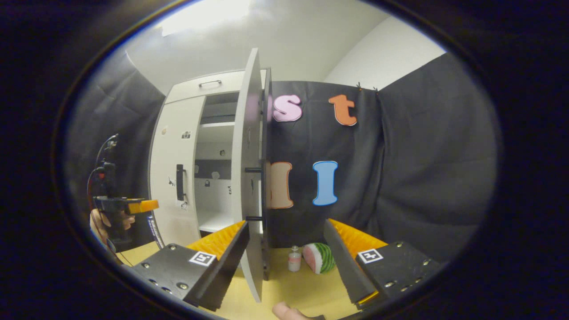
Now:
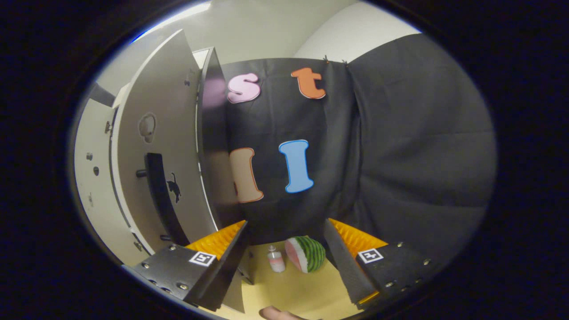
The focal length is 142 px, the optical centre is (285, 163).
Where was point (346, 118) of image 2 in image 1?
[371, 145]
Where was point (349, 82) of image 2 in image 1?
[378, 110]
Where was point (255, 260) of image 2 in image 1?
[273, 259]
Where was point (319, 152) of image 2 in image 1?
[346, 173]
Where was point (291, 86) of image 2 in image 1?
[328, 111]
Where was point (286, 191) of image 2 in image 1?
[314, 203]
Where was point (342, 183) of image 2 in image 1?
[361, 202]
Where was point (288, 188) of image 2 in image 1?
[315, 201]
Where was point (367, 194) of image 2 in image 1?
[381, 213]
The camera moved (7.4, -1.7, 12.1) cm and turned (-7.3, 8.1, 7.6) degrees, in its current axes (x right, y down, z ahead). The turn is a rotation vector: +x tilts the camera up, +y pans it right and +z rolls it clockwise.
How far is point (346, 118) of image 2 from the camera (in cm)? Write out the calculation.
In image 1: (371, 145)
Lens distortion: too large to triangulate
Depth by eye ≈ 71.3 cm
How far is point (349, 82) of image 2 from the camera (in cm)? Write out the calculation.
In image 1: (378, 110)
Lens distortion: too large to triangulate
Depth by eye ≈ 71.6 cm
